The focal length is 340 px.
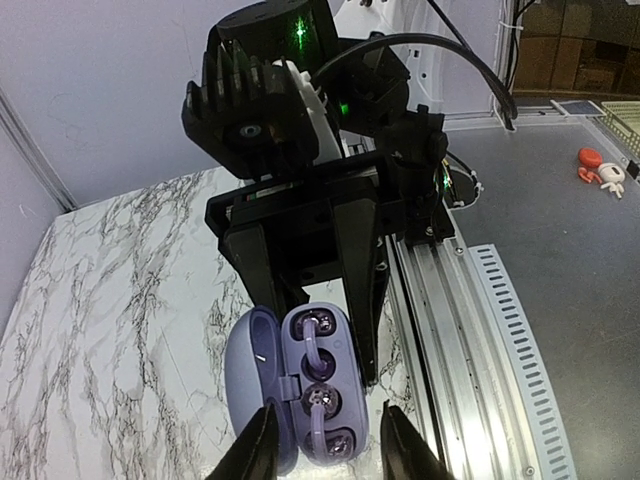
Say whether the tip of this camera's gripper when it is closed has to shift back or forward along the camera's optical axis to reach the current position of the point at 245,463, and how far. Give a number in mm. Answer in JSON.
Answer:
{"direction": "back", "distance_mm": 31}

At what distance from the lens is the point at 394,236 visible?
438 mm

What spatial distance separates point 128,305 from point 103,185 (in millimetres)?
405

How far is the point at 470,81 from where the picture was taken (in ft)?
1.824

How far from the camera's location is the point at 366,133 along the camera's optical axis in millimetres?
250

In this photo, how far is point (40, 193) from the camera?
0.588 meters

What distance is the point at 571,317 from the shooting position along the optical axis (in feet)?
1.065

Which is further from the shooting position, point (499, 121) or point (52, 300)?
point (499, 121)

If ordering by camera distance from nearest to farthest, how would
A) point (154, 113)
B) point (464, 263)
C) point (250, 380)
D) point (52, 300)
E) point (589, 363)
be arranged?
point (250, 380), point (589, 363), point (464, 263), point (52, 300), point (154, 113)

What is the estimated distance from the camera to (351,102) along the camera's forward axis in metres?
0.231

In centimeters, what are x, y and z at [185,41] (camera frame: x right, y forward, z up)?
(-23.9, 46.7, 34.9)

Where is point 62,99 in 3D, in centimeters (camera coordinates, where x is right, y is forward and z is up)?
(-53.3, 49.3, 29.8)

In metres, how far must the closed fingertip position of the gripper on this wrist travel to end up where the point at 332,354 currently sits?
0.030

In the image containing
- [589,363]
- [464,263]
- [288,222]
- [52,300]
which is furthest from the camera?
[52,300]

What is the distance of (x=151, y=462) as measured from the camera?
0.941ft

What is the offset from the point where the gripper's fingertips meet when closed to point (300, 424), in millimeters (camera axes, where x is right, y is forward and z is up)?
(-10, 19, -12)

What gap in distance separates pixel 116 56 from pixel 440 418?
72.7cm

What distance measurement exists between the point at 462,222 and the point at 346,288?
1.169 feet

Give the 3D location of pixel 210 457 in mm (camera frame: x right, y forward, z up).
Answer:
(-120, 290, -218)

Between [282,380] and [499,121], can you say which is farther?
[499,121]

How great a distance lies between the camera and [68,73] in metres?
0.458

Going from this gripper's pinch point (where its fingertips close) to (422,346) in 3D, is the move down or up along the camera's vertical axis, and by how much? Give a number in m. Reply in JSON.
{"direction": "down", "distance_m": 0.053}

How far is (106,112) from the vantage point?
0.538 metres

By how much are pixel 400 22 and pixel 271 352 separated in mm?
259

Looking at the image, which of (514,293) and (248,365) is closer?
(248,365)

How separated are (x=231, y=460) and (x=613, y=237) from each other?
55.2 cm

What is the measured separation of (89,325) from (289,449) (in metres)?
0.467
